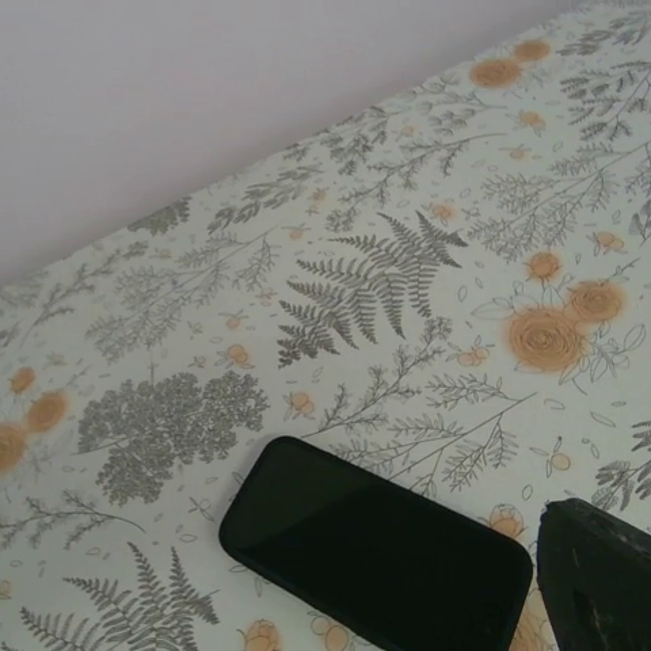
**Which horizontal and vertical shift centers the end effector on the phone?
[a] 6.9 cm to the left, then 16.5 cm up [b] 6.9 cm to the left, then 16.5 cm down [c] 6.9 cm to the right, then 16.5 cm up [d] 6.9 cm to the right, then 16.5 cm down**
[d] 6.9 cm to the right, then 16.5 cm down

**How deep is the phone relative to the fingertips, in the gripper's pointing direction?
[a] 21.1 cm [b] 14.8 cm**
[b] 14.8 cm

